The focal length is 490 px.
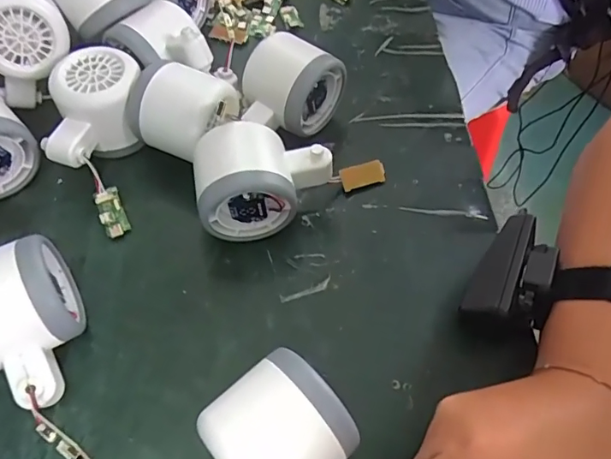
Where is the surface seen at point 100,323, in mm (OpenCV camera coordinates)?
(-118, 54, 283)

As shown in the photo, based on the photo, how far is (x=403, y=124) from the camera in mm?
374

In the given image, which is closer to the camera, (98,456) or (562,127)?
(98,456)

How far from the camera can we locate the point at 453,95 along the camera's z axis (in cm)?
38.3

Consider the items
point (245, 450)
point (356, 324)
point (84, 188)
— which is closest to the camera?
point (245, 450)

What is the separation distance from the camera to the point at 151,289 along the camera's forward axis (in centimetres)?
29.7

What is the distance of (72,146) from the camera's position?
31.0 cm

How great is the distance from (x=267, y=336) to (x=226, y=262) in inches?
2.20

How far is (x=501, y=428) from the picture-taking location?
0.199 meters

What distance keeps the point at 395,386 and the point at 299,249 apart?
0.102m

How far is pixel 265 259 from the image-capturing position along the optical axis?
1.018 feet

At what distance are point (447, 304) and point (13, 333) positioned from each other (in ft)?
0.783

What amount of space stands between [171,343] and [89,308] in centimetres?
5.4

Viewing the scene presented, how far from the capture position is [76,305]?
283 millimetres

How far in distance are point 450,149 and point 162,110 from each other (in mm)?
205

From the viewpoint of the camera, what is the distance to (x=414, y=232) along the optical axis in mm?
324

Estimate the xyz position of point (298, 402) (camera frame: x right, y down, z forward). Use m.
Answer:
(-0.003, 0.074, 0.211)

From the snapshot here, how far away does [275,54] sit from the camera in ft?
1.115

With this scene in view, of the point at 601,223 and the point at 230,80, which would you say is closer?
the point at 601,223

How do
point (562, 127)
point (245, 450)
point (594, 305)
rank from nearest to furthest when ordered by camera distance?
point (245, 450)
point (594, 305)
point (562, 127)

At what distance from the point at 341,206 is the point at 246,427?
16.9cm

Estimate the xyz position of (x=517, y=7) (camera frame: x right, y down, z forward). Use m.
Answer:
(0.282, -0.295, 0.650)

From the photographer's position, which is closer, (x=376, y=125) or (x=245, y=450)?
(x=245, y=450)
